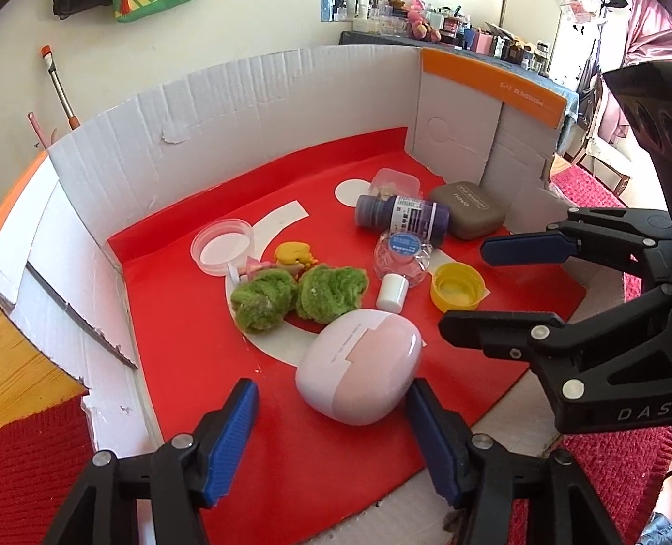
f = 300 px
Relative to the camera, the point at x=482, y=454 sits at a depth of 6 cm.
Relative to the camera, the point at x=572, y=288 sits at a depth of 15 cm.
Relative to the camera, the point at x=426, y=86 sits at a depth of 21 cm.
